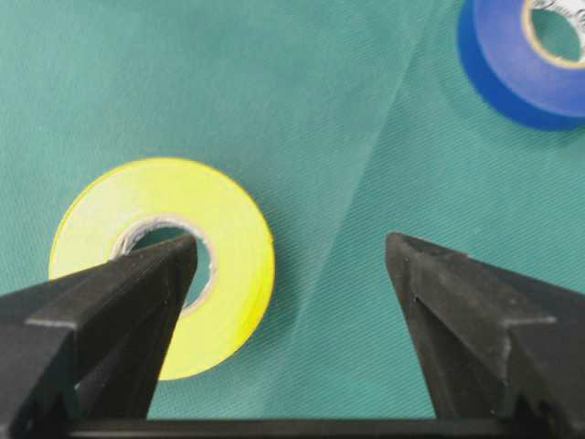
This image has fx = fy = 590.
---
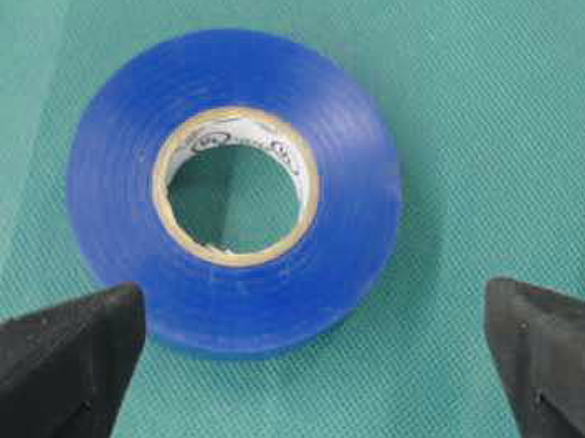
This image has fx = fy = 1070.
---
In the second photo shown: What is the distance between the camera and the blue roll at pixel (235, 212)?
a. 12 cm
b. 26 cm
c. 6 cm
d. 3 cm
b

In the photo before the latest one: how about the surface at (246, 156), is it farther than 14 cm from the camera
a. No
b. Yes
b

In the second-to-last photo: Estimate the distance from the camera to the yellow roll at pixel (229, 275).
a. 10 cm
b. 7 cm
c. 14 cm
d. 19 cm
d

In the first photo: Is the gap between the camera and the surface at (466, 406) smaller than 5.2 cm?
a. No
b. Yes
a

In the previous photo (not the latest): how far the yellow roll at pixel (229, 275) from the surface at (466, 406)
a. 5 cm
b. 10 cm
b

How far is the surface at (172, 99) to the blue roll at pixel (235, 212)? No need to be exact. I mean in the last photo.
3 cm

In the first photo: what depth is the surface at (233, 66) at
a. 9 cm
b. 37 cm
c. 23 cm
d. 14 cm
c

